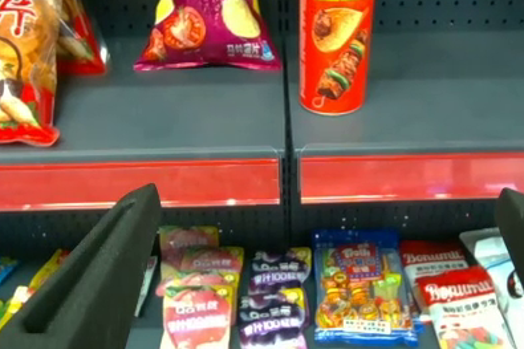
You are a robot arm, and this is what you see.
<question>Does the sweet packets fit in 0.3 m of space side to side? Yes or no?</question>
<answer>yes</answer>
